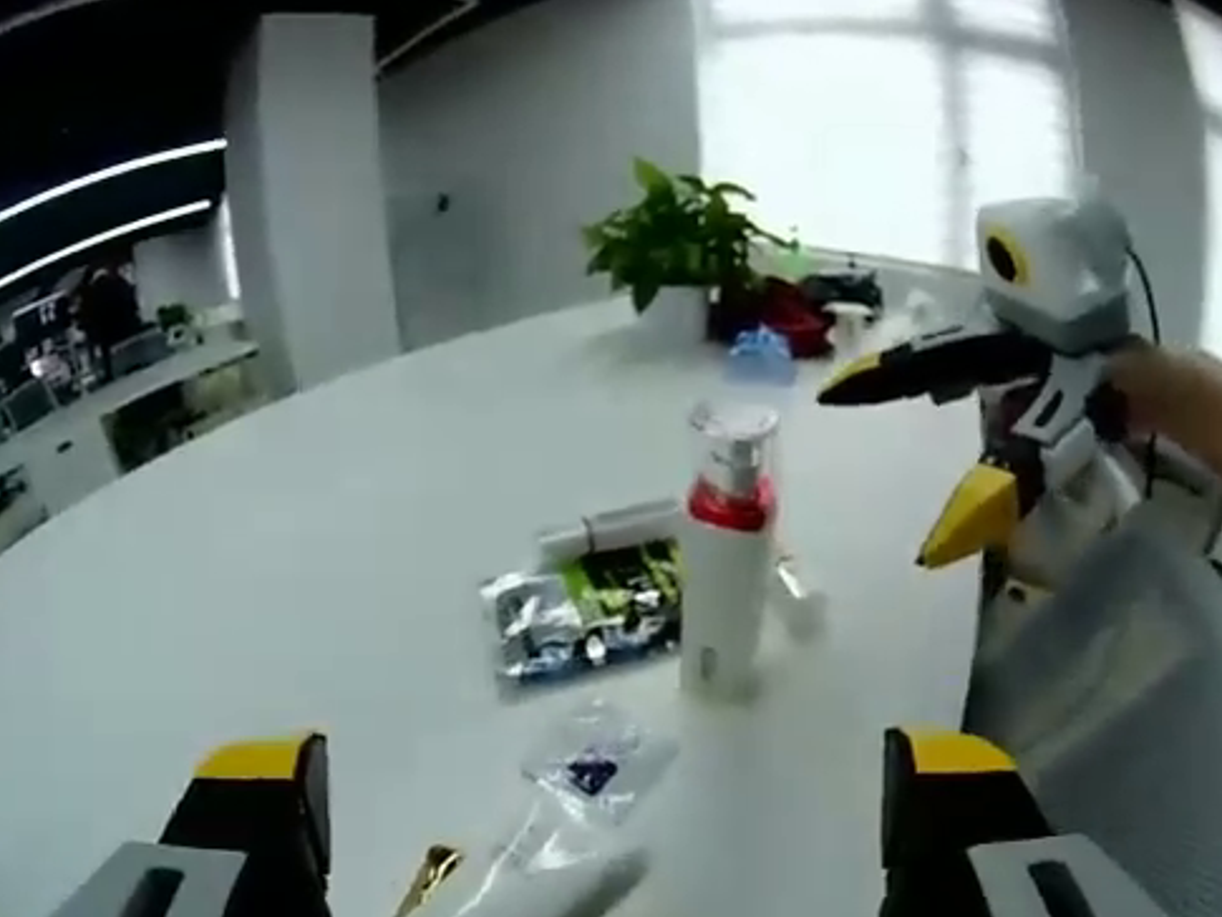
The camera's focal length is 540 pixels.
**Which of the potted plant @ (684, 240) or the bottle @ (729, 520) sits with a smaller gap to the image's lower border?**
the bottle

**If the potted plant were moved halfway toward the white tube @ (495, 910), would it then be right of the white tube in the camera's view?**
yes

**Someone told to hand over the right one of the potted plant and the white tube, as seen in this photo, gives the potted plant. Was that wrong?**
no

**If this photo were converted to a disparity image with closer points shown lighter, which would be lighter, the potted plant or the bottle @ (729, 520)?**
the bottle

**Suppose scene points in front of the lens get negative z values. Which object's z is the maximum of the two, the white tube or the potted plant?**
the white tube

